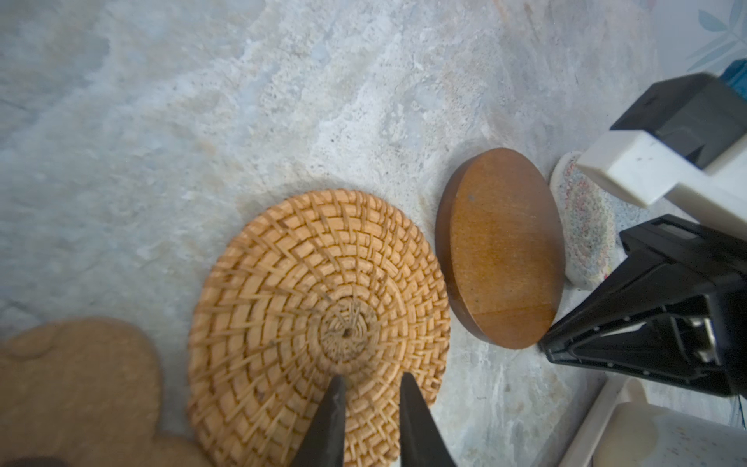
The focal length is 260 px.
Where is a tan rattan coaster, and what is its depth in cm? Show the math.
Pixel: (320, 283)
Edge pixels: (191, 328), (449, 328)
Size in pixels = 449 − 191 = 258 px
True size ≈ 10.4 cm
Distance from the camera = focal length × true size ÷ size in pixels = 260 × 10.4 ÷ 258 = 10.5 cm
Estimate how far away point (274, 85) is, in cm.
10.1
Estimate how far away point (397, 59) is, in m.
0.133
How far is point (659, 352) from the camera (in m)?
0.153
